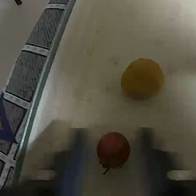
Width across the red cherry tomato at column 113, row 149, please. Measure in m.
0.019 metres

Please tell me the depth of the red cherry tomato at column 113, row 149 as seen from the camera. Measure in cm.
11.3 centimetres

